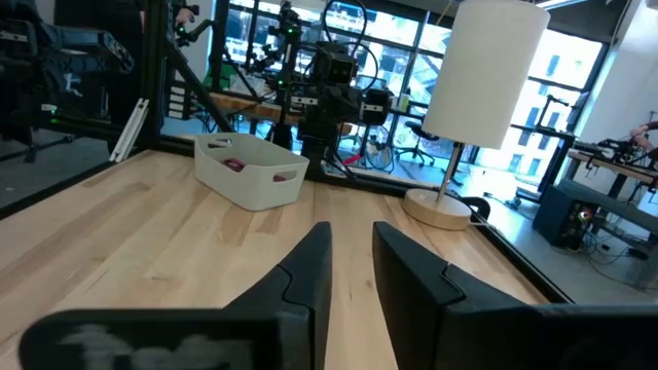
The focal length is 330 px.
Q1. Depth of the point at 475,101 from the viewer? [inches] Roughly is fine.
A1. 23 in.

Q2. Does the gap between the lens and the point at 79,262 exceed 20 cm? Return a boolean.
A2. True

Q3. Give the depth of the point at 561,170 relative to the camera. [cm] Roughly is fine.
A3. 370 cm.

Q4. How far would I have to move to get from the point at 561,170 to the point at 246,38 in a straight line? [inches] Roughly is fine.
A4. 146 in.

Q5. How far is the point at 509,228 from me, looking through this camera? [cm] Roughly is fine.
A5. 324 cm.

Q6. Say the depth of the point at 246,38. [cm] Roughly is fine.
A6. 341 cm.

